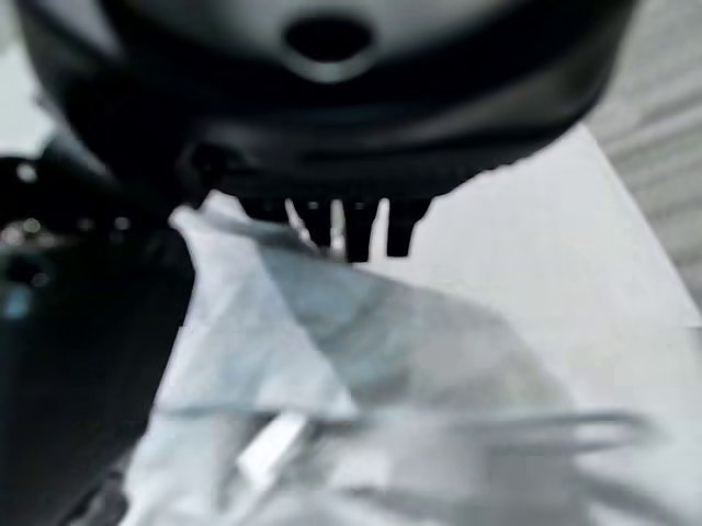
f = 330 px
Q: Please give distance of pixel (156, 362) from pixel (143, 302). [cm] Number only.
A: 1.3
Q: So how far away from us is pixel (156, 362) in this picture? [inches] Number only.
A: 2.5
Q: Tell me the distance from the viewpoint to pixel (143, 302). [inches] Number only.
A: 2.3
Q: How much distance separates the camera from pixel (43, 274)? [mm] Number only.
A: 45
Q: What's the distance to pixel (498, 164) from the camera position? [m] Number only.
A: 0.065
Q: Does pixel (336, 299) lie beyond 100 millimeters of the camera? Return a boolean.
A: True
